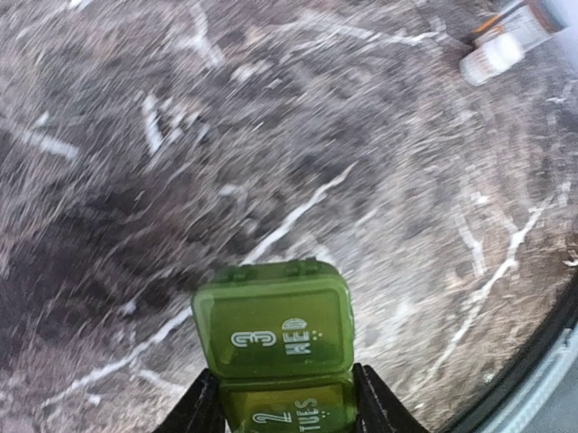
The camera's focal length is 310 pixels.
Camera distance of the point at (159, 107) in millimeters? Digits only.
180
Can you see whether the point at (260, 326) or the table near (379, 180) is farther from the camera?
table near (379, 180)
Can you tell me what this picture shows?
Black gripper fingers are at a green plastic case with raised markings, above a dark marble-patterned surface with a blurry white-capped item near the top right corner.
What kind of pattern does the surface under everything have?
Marble-like, with pale veins
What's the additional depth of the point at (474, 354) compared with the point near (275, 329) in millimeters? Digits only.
147
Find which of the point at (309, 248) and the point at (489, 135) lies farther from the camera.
point at (489, 135)
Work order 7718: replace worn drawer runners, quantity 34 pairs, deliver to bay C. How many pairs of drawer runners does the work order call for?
The work order calls for 34 pairs of drawer runners.
